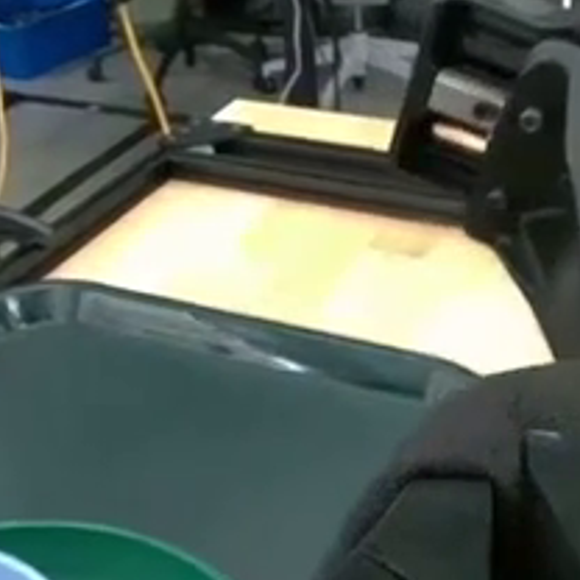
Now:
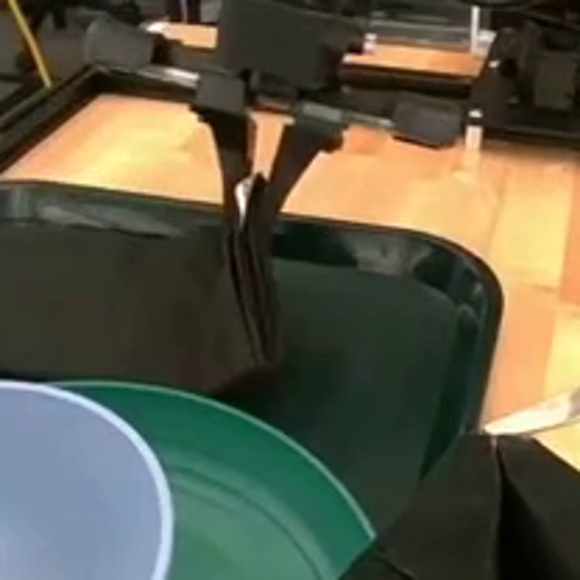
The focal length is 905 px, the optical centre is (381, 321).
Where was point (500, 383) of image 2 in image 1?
hidden
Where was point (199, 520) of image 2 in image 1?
out of view
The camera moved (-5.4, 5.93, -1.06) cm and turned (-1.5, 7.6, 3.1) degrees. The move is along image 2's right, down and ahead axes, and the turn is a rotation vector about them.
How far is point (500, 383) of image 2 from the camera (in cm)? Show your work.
Match in image 1: hidden, so can't triangulate
Estimated depth ≈ 45.2 cm
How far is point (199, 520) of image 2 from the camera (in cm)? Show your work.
Match in image 1: out of view, so can't triangulate
Estimated depth ≈ 36.7 cm
